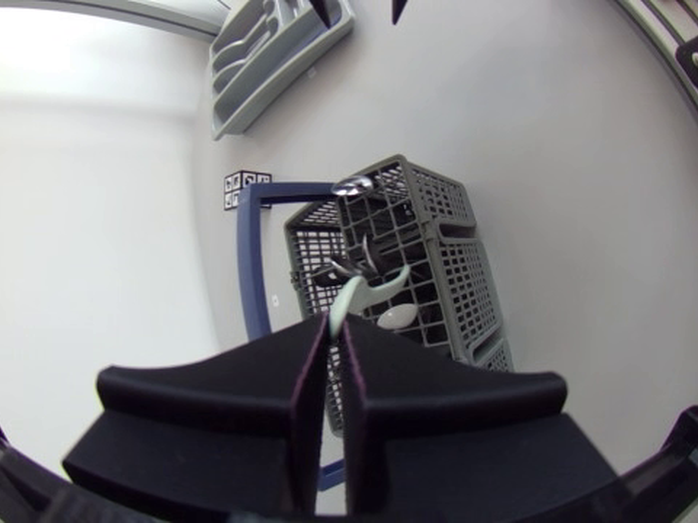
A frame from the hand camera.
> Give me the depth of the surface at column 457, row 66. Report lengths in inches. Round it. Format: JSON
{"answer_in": 12}
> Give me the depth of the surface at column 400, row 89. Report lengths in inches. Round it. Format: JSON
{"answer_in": 14}
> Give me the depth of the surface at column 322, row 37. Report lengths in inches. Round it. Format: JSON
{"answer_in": 15}
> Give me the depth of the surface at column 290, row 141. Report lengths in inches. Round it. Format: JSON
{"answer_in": 20}
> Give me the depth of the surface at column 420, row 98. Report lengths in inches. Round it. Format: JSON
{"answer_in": 13}
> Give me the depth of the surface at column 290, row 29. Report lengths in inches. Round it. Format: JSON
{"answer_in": 17}
